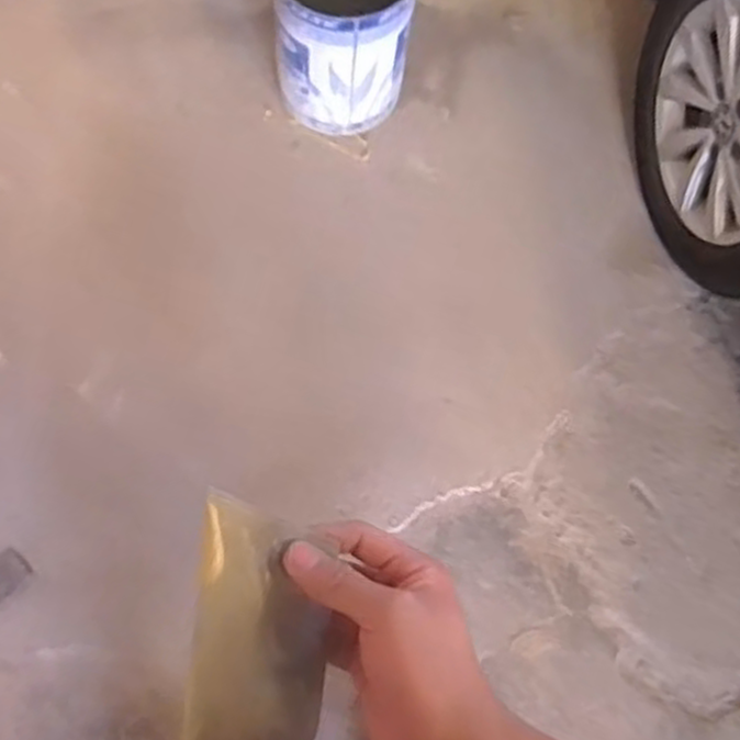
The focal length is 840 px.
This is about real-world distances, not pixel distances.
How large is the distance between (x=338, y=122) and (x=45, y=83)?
636 millimetres

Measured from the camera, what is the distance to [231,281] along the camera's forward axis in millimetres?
1641

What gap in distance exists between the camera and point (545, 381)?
5.453 ft

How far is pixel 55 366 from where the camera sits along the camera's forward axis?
1.61 meters

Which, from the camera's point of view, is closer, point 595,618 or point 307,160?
point 595,618

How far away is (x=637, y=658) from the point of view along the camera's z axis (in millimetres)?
1559

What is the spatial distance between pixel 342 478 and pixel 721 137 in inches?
35.98

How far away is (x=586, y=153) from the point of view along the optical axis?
5.858ft

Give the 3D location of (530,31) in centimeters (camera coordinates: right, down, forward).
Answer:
(35.2, -74.3, 190.0)

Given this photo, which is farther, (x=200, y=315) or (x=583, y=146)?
(x=583, y=146)

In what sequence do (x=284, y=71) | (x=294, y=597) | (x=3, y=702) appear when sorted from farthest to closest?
(x=284, y=71)
(x=3, y=702)
(x=294, y=597)

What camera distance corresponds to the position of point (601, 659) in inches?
59.63

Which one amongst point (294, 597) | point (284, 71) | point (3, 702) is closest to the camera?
point (294, 597)

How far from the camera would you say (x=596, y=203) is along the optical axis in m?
1.76

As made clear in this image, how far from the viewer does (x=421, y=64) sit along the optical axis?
1858mm

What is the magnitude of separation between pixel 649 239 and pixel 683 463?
1.539ft

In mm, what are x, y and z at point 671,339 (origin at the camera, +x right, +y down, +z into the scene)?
(590, -57, 1677)

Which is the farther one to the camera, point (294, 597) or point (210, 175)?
point (210, 175)

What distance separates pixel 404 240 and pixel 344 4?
0.45 meters

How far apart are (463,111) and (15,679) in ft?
4.68

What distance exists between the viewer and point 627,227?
176.5 cm

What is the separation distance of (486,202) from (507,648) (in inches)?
34.54

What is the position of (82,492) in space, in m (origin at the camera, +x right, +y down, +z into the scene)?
(-0.540, 0.231, 1.555)
